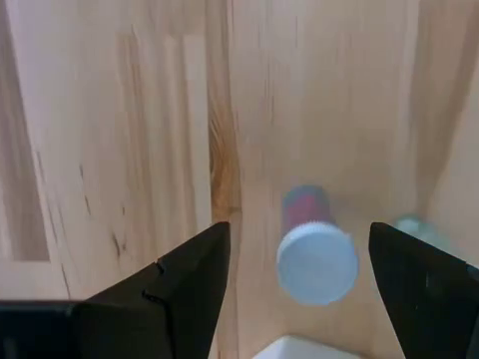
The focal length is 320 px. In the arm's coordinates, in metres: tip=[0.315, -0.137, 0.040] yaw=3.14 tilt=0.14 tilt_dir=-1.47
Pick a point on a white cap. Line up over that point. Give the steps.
White cap: at (317, 258)
Where the gripper would land: (298, 197)
Gap right in the image ≈ 0.003 m
Gap up in the image ≈ -0.004 m
Image right, in the arm's axes = (cos(yaw), sin(yaw)) = (cos(3.14), sin(3.14)) = (-1.000, 0.002)
Image up, in the arm's axes = (-sin(yaw), cos(yaw)) = (-0.002, -1.000)
Move = gap right × image right + gap up × image up = 0.003 × (-1.000, 0.002) + (-0.004) × (-0.002, -1.000) = (-0.003, 0.004) m
New position = tip + move = (0.315, -0.137) + (-0.003, 0.004) = (0.312, -0.133) m
Length of the move = √((-0.003)² + 0.004²) = 0.005 m
Lined up already (within 0.02 m)? 0.005 < 0.02, so yes
